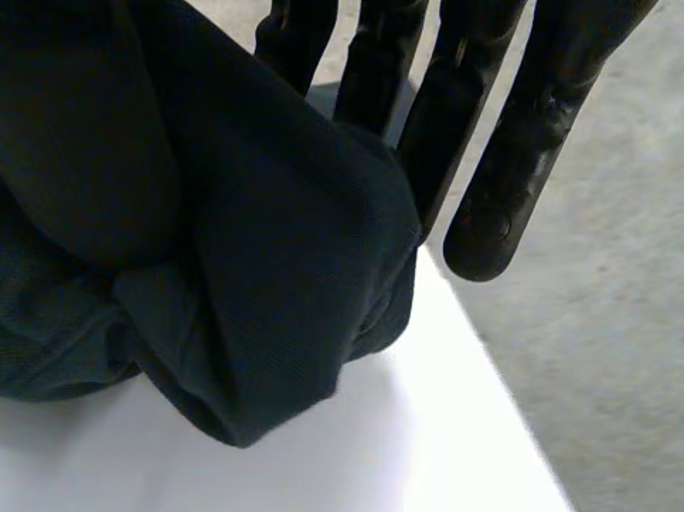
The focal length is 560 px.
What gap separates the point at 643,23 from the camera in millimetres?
470

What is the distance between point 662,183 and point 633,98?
86mm

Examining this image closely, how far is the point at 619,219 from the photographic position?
0.535 m

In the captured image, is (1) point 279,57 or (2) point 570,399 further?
(2) point 570,399

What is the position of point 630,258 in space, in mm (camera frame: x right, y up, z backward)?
(277, -2, -550)

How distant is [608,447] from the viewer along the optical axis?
0.640 m

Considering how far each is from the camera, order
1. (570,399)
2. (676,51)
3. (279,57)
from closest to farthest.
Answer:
(279,57)
(676,51)
(570,399)

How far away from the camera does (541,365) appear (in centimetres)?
59.3

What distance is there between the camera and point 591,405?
24.27 inches

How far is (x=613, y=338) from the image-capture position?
584mm

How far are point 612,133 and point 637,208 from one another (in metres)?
0.078

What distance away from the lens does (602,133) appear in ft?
1.652

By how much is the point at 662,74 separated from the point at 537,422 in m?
0.367

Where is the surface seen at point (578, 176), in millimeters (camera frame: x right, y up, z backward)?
(213, 72, -517)

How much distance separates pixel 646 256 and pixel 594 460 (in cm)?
25.3

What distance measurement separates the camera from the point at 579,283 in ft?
1.831

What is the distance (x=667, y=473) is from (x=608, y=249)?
30.6cm

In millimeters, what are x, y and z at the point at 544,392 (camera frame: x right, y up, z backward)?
(216, -147, -607)

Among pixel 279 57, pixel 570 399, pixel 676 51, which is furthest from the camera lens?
pixel 570 399

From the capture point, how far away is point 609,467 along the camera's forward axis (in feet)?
2.139

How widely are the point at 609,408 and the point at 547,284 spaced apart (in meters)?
0.175
